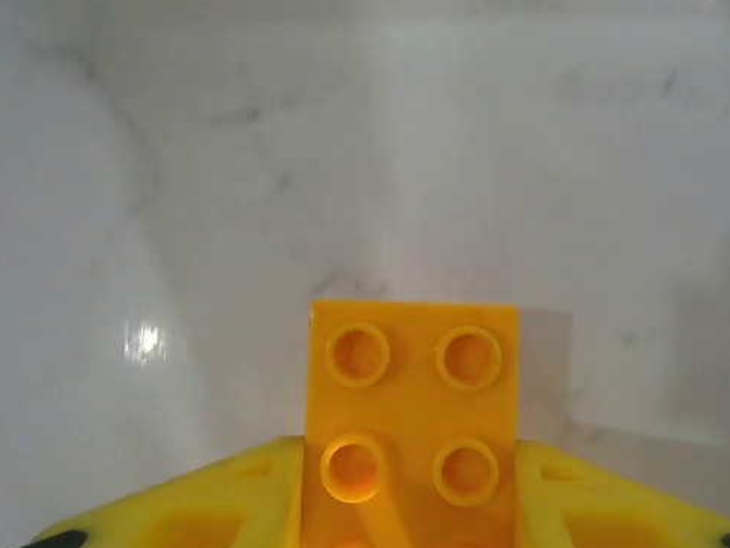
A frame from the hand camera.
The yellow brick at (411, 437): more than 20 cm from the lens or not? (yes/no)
No

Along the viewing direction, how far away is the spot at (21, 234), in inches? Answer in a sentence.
From where the picture was taken, the spot at (21, 234) is about 5.0 in away.

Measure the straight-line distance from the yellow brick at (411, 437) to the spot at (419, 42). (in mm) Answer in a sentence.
Going straight from the yellow brick at (411, 437) to the spot at (419, 42) covers 79 mm.

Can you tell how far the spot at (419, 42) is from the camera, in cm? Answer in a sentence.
Measured from the camera, the spot at (419, 42) is 12.1 cm away.

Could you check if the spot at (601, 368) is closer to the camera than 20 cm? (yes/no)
Yes

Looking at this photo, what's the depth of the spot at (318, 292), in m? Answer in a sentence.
The spot at (318, 292) appears at a camera distance of 0.117 m.

